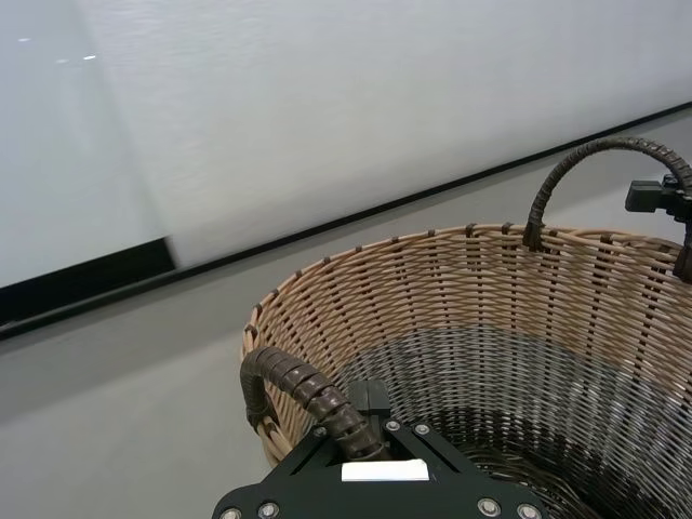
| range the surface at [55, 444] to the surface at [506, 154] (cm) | 84.2 |
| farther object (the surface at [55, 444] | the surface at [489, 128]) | surface at [489, 128] |
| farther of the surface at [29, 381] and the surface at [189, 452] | surface at [189, 452] |
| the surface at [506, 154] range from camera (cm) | 82.7 |
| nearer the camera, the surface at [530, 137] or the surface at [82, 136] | surface at [82, 136] |
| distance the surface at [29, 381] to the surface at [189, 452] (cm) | 21.4 |
